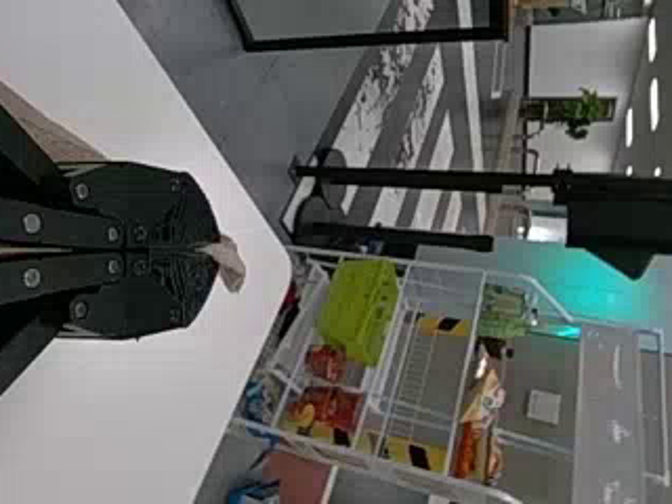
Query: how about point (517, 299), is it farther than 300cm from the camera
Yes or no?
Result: no
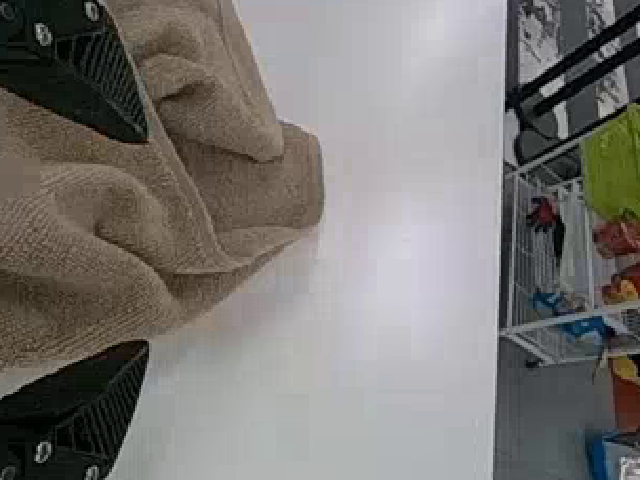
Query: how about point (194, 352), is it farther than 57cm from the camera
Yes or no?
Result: no
